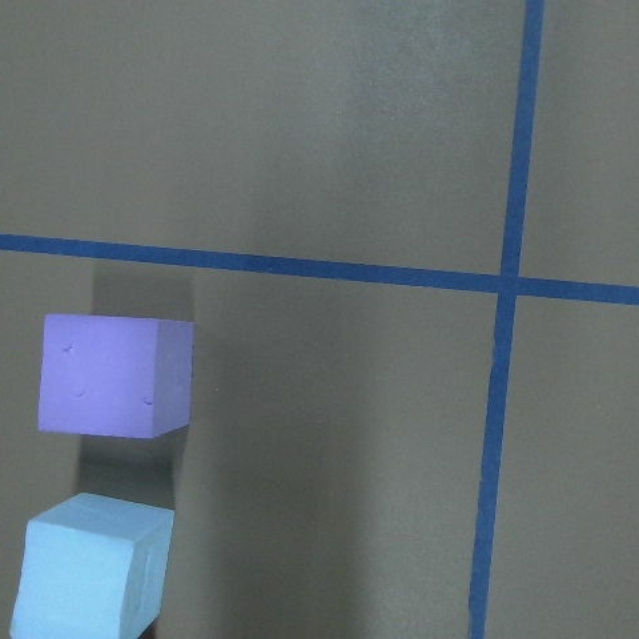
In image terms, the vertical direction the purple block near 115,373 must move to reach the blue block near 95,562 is down.
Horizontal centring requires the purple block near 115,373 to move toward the right.
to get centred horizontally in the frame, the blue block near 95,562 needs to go right.
